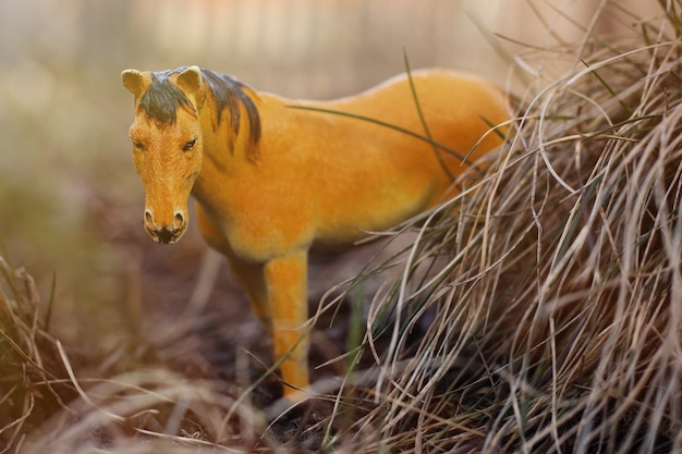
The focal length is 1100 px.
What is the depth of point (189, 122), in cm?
26.1
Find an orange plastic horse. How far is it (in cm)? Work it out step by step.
Pixel: (299, 174)
Endpoints: (148, 197), (498, 142)
Size in the image = √((498 − 148)² + (197 − 142)²) = 354 px
True size ≈ 9.5 cm
Depth = focal length × true size / size in the image = 1100 × 9.5 / 354 = 29.5 cm
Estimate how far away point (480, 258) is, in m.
0.288
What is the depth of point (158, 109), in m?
0.256
